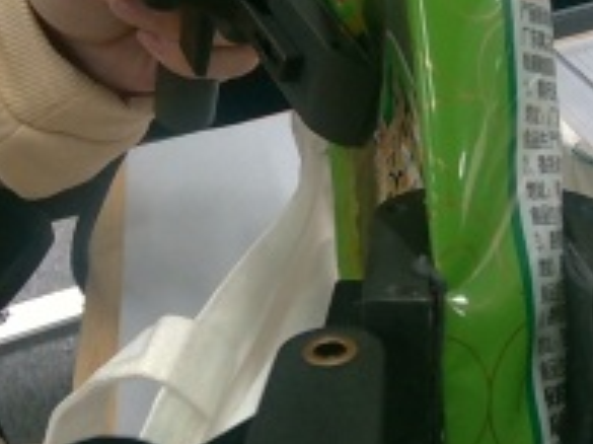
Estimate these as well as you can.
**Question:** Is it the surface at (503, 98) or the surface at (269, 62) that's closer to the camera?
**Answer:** the surface at (503, 98)

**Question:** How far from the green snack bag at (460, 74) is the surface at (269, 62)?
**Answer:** 9.1 centimeters

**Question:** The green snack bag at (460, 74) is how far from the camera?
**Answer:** It's roughly 8.0 centimeters from the lens.

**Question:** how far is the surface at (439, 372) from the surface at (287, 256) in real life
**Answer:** Looks like 18.8 centimeters.

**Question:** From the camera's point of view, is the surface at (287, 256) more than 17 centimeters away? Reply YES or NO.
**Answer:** YES.

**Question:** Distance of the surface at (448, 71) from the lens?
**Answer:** Around 8.0 centimeters.

